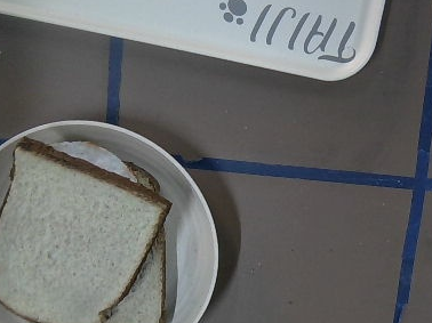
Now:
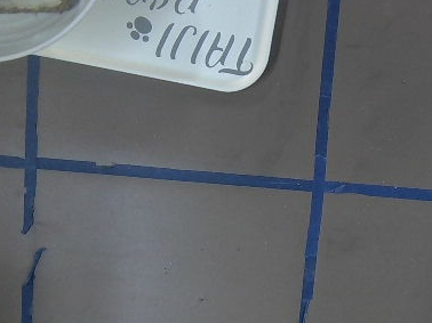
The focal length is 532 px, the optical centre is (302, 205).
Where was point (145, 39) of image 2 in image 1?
[239, 21]
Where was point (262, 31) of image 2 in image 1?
[367, 14]
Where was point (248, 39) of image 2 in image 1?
[352, 23]
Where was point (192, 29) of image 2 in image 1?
[291, 11]
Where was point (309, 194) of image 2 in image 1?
[409, 192]
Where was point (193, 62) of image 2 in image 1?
[291, 47]
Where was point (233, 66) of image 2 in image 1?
[334, 53]
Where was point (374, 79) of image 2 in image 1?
out of view
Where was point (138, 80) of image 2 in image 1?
[230, 66]
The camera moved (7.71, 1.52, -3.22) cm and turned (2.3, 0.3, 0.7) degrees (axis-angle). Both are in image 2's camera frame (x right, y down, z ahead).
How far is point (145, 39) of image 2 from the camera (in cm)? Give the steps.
Match in image 1: (239, 21)
Lens distortion: small
With the camera's turn undone = (239, 21) rotated by (-2.3, -0.3, -0.7) degrees = (235, 45)
Parallax in x = 235 - 145 = 90 px
Pixels from centre = 235 - 302 = -67 px
Depth = (focal length * move right - pixels from centre * move ahead) / parallax = (532 * 7.71 - (-67) * (-3.22)) / 90 = (4101.72 - 215.74) / 90 = 3885.98 / 90 = 43.2 cm
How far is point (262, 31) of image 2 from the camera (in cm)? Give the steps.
Match in image 1: (367, 14)
Lens distortion: small
With the camera's turn undone = (367, 14) rotated by (-2.3, -0.3, -0.7) degrees = (361, 37)
Parallax in x = 361 - 262 = 99 px
Pixels from centre = 361 - 302 = 59 px
Depth = (focal length * move right - pixels from centre * move ahead) / parallax = (532 * 7.71 - 59 * (-3.22)) / 99 = (4101.72 - (-189.98)) / 99 = 4291.7 / 99 = 43.4 cm
